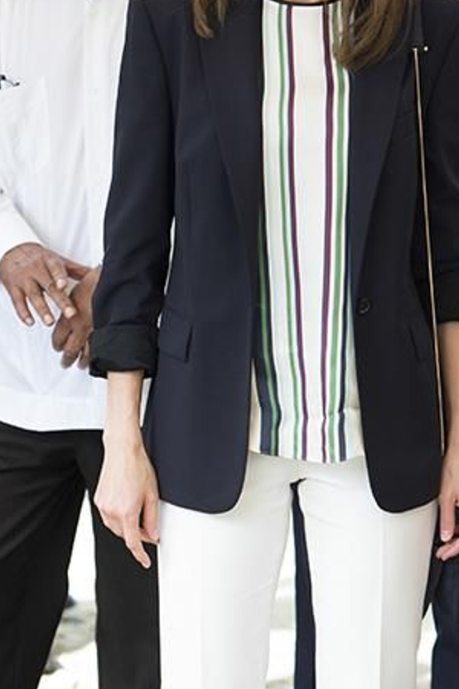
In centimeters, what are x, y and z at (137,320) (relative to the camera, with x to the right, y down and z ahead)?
(-14, -4, 660)

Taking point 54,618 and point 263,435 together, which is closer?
point 263,435

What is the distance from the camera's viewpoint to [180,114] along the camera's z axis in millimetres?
6485

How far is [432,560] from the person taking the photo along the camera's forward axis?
6793mm

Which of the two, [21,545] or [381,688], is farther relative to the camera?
[21,545]

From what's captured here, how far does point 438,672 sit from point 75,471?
764 mm

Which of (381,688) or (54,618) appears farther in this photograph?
(54,618)

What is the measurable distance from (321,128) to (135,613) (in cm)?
198

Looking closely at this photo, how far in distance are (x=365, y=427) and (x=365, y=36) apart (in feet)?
1.85

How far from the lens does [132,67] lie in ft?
21.6

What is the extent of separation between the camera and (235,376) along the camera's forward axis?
6.38 meters

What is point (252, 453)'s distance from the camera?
649cm

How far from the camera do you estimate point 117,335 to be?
657cm

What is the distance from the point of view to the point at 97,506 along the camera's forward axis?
7043 millimetres

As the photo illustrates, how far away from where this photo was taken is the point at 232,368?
6388 mm

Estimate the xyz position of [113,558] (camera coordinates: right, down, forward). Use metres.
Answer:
(-0.21, 0.39, 8.16)

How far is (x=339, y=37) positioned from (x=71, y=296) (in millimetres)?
1399

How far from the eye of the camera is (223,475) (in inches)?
251

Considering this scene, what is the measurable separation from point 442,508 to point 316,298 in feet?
1.43

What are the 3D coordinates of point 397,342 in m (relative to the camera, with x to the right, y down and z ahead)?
(0.24, 0.00, 6.49)

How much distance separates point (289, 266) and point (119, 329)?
303mm
